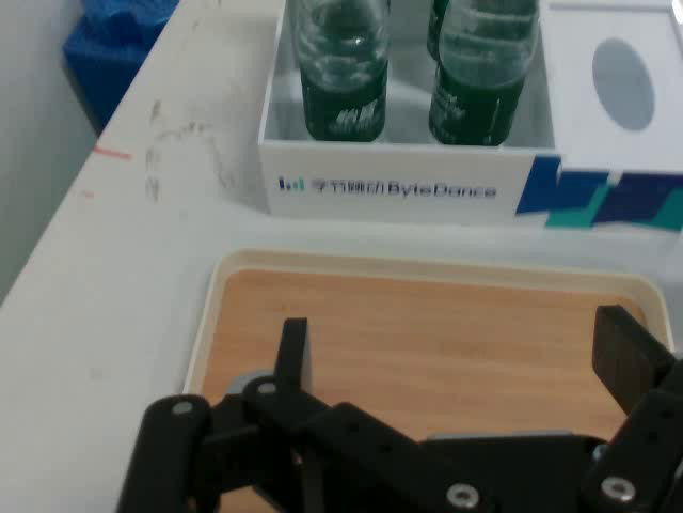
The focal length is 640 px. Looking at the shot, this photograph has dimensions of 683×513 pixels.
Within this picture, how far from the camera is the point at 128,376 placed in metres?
0.418

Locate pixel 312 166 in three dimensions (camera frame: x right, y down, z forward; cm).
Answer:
(-2.0, -6.0, 42.9)

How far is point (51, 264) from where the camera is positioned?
1.521 ft

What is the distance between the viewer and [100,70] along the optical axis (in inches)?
27.14

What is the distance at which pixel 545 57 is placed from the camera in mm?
453

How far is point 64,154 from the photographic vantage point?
0.746 m

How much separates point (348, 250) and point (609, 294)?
18.2 centimetres

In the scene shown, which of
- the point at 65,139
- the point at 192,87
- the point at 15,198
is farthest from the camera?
the point at 65,139

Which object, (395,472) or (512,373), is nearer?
(395,472)

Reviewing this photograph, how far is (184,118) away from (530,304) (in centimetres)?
31.3

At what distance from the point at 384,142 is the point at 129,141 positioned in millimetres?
205

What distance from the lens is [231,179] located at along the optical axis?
19.78 inches

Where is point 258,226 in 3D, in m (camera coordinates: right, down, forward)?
(-0.062, -0.022, 0.480)

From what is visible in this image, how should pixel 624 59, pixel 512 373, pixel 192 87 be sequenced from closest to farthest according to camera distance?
pixel 512 373, pixel 624 59, pixel 192 87

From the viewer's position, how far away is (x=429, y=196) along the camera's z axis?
45.0 cm

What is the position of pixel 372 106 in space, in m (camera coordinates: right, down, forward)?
(0.021, -0.101, 0.439)

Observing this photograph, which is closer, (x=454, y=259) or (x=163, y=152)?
(x=454, y=259)

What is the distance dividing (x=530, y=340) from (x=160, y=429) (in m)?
0.343

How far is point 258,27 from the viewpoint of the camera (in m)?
0.595

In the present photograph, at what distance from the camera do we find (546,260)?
1.519 feet

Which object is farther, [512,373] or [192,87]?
[192,87]

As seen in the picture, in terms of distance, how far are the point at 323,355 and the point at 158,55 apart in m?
0.325

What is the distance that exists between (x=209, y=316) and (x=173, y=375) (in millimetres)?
44
